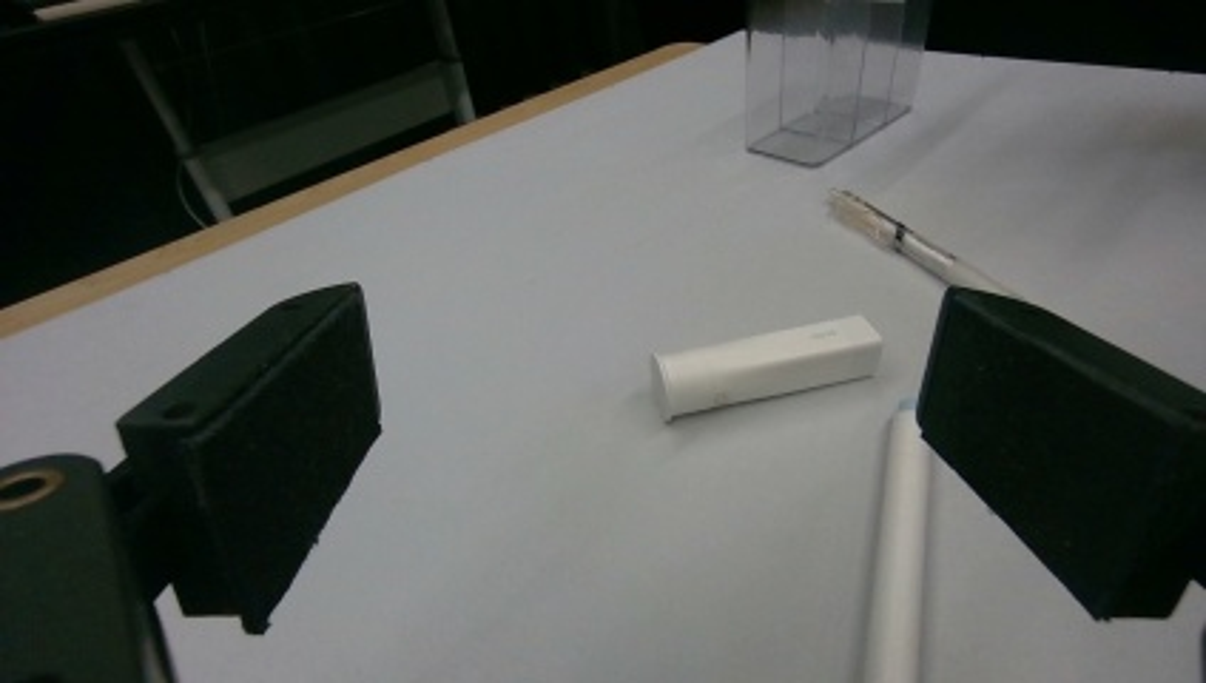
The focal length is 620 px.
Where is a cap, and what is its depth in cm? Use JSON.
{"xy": [769, 368], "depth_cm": 23.9}
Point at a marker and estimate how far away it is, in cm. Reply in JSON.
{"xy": [894, 556], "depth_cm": 18.2}
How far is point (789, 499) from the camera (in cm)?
21.3
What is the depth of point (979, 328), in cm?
8.1
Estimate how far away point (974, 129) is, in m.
0.42
